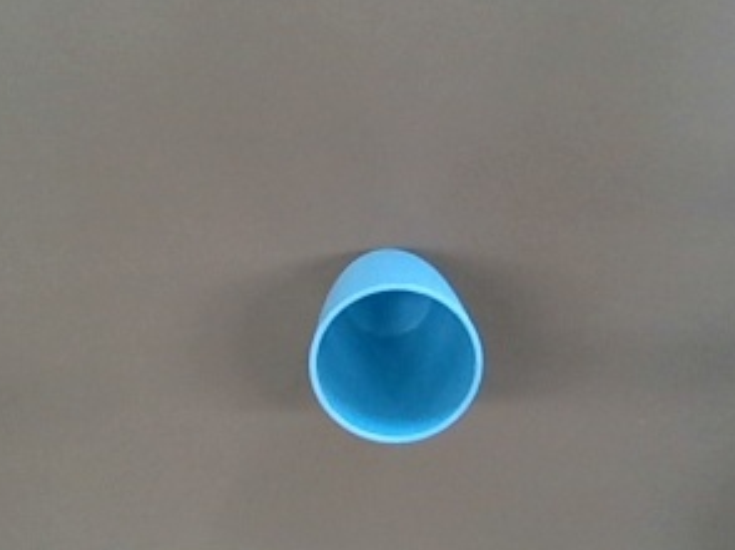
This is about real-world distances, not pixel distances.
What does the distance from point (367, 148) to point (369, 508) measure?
21.8 centimetres

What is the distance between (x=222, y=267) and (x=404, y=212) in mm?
104

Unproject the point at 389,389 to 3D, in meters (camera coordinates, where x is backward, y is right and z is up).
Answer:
(-0.491, 0.011, -0.059)

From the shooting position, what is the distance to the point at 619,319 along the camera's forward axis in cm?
54.3

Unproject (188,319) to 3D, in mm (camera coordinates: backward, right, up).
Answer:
(-539, -101, -26)

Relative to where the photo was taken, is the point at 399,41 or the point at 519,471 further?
the point at 519,471

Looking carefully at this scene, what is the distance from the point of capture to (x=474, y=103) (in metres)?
0.506

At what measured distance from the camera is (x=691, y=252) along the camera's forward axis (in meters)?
0.532

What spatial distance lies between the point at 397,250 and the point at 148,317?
0.145 meters

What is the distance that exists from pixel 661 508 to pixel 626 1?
0.294m

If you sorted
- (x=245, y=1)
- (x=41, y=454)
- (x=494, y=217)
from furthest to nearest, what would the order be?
(x=41, y=454)
(x=494, y=217)
(x=245, y=1)

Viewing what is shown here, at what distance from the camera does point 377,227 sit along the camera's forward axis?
526 mm

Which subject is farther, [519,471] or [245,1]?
[519,471]

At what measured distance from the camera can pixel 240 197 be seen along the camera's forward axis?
0.519 meters

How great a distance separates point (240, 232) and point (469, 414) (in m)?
0.168

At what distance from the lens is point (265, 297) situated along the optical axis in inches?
21.11

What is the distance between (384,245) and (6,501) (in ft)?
0.916

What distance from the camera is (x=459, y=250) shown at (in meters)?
0.530

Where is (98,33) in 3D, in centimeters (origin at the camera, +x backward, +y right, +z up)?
(-49.3, -13.8, 12.3)

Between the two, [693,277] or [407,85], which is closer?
[407,85]

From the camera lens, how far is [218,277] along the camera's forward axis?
0.532m

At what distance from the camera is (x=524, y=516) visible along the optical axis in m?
0.579

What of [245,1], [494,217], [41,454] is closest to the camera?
[245,1]
